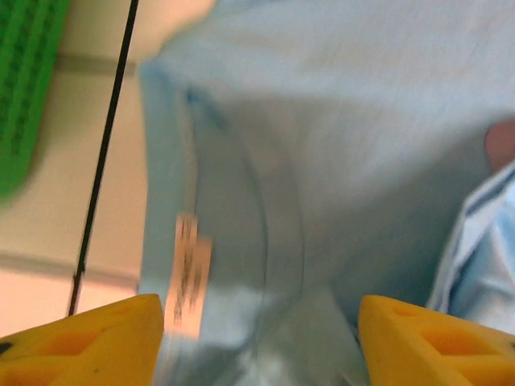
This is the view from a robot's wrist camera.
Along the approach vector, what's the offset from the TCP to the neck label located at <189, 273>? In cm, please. Depth-wise, along the approach, the neck label located at <189, 273> lies in front of the fingers by 4.1 centimetres.
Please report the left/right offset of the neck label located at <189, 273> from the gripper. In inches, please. Lining my fingers up with the neck label located at <189, 273> takes a sideways move of 1.2 inches left.
